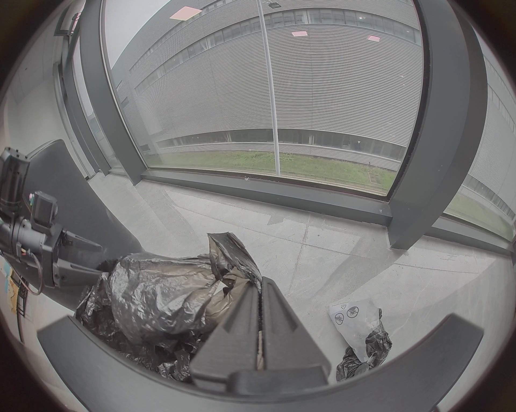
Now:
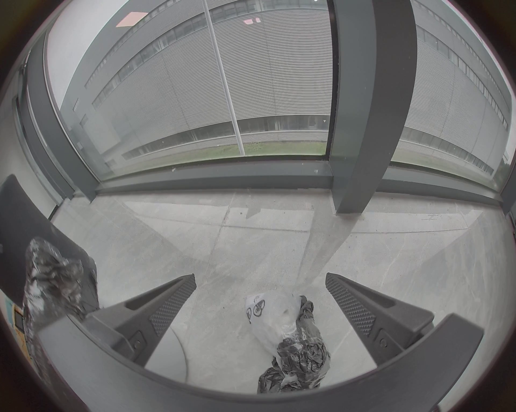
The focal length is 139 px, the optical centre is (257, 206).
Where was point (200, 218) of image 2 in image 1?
[280, 232]
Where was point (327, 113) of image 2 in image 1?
[398, 166]
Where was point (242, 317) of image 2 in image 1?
[324, 321]
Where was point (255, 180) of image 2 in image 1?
[331, 208]
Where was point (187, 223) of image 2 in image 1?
[267, 235]
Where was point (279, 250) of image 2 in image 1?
[351, 271]
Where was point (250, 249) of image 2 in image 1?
[329, 268]
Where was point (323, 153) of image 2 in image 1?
[383, 192]
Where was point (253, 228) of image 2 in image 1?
[330, 250]
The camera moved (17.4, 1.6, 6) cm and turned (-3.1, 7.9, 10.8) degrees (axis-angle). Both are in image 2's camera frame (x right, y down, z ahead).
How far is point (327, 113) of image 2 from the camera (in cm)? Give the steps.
In image 1: (398, 166)
Lens distortion: too large to triangulate
Estimated depth ≈ 27.4 cm
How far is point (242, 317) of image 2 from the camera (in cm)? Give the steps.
In image 1: (324, 321)
Lens distortion: too large to triangulate
Estimated depth ≈ 19.5 cm
